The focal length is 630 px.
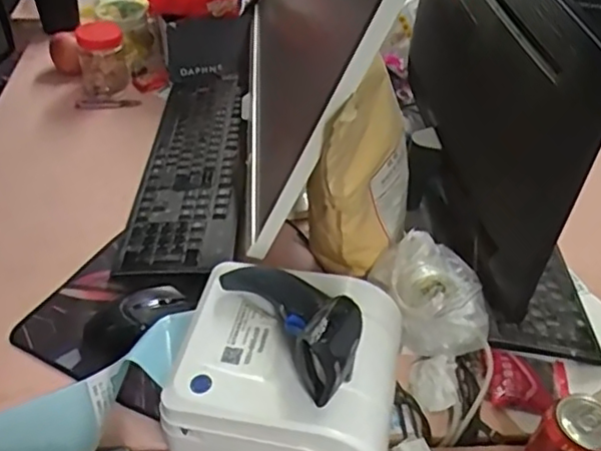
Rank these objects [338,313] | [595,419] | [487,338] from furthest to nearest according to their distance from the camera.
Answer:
[487,338], [595,419], [338,313]

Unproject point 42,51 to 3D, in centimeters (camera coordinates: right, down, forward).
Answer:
(-46.4, -31.2, 112.8)

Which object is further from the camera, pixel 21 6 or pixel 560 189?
pixel 21 6

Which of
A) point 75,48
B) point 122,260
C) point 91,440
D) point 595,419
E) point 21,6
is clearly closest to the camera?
point 595,419

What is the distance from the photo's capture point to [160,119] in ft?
3.393

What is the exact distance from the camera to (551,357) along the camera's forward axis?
711 mm

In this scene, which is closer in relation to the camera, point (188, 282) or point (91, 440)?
point (91, 440)

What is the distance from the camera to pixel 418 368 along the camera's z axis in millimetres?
693

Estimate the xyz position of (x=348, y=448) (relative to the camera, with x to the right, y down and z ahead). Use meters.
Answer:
(0.039, 0.183, 0.514)

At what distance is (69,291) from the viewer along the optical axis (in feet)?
2.426

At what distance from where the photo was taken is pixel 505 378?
0.668m

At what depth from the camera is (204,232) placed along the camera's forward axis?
0.788 m

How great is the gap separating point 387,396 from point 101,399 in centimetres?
29.1

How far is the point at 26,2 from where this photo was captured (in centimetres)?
145.6

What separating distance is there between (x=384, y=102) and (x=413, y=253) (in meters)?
0.169

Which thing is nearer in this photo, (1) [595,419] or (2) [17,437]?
(1) [595,419]

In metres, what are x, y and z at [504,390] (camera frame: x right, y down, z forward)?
(0.214, 0.173, 0.660)

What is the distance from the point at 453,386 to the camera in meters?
0.655

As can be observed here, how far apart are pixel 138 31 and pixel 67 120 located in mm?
259

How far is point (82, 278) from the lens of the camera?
75.1cm

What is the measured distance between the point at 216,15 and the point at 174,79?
0.434 feet

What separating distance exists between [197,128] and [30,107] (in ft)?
1.076

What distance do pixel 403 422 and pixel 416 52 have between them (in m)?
0.553
